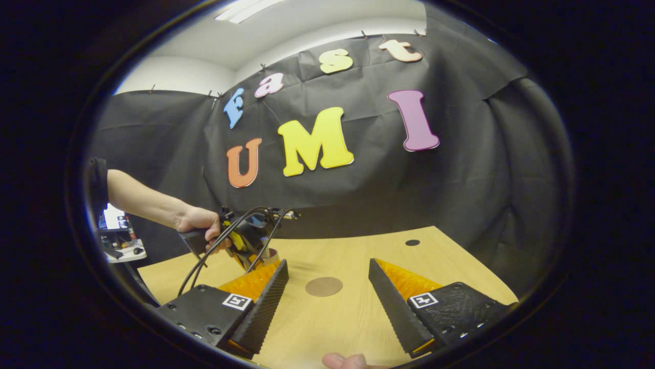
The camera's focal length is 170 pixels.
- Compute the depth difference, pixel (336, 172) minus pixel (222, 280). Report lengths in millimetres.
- 330 millimeters
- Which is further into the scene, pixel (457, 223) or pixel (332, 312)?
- pixel (457, 223)
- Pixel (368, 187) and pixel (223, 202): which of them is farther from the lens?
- pixel (223, 202)
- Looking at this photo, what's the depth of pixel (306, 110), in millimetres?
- 761 millimeters
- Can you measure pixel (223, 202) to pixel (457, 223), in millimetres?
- 1402 millimeters
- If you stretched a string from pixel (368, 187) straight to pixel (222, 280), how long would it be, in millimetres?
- 662 millimeters
